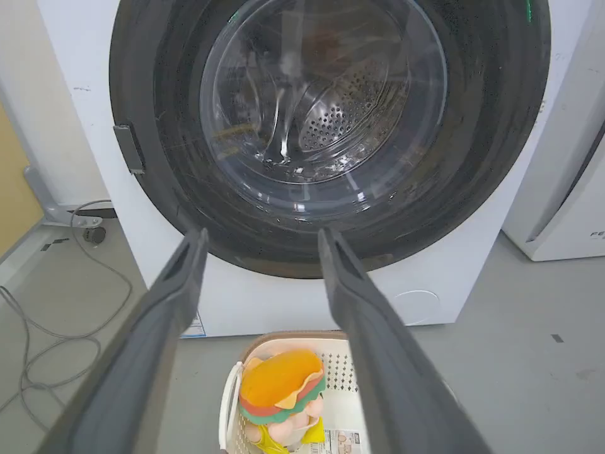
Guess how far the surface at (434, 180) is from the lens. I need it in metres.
Somewhere near 0.431 metres.
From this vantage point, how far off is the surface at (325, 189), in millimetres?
It's roughly 488 millimetres from the lens.
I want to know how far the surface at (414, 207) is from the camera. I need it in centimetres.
About 45.1 centimetres from the camera.
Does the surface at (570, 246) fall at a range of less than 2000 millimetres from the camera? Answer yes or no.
Yes
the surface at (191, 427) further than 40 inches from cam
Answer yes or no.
No
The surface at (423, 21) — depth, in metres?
The surface at (423, 21) sits about 0.350 metres away.
